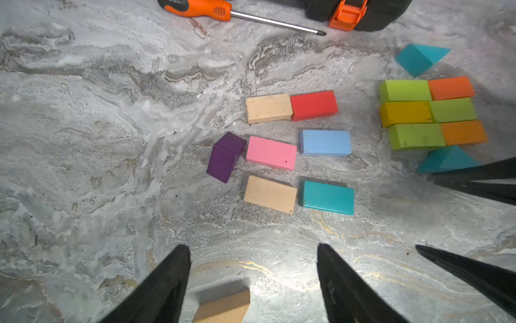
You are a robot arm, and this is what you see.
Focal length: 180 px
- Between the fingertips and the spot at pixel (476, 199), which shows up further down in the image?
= the fingertips
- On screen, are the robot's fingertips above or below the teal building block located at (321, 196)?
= below
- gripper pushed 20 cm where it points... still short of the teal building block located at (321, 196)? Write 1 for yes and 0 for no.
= 0
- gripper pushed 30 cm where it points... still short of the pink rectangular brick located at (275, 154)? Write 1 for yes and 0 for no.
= 0
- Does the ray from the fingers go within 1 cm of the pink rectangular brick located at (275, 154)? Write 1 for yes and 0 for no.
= 0
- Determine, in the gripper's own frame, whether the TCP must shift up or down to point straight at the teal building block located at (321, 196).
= down
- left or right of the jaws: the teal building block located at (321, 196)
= right
